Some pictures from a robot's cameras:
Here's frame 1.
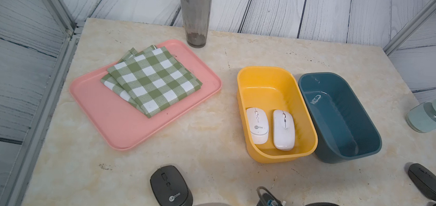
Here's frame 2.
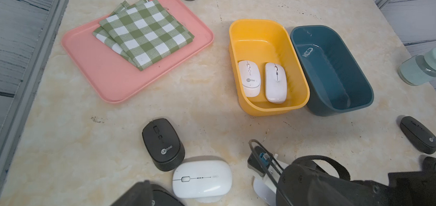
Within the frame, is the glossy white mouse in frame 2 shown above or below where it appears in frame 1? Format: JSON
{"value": "above"}
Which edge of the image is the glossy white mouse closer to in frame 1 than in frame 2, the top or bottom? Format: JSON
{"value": "bottom"}
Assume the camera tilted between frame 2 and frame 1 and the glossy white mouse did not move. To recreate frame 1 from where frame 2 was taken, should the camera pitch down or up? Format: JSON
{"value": "up"}
